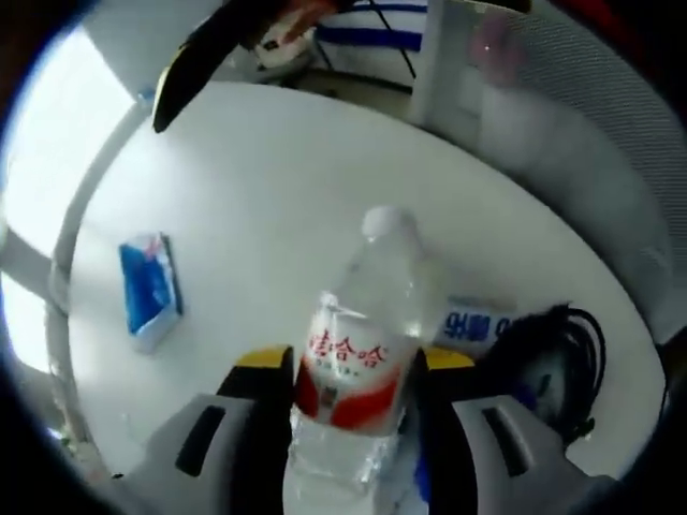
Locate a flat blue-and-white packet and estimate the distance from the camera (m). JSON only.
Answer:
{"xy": [472, 321], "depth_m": 0.116}

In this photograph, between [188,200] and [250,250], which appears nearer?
[250,250]

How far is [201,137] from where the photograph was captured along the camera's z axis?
311mm

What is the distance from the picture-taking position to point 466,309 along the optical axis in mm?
120

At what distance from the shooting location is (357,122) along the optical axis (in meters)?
0.22

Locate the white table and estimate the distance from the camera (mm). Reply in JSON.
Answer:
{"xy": [289, 184], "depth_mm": 203}

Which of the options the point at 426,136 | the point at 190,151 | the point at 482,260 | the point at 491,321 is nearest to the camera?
the point at 491,321

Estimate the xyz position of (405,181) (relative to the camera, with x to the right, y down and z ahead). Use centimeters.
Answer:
(4.3, -5.7, 17.8)

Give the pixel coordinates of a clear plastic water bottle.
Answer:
[360, 355]

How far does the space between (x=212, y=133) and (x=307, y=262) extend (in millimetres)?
333

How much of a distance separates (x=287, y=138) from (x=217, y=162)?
11.1 centimetres

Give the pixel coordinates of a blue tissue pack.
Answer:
(145,289)

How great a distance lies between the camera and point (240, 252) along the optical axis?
7.29 inches

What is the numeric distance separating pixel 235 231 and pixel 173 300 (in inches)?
4.00

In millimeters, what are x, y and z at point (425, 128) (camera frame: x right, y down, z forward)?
(75, -128, 203)

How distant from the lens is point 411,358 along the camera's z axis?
0.09 metres

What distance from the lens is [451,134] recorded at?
190 millimetres

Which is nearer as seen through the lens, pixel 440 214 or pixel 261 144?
pixel 440 214

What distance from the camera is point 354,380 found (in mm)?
82

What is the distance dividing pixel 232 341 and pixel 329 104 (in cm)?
28.6

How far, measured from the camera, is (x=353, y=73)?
1513 mm
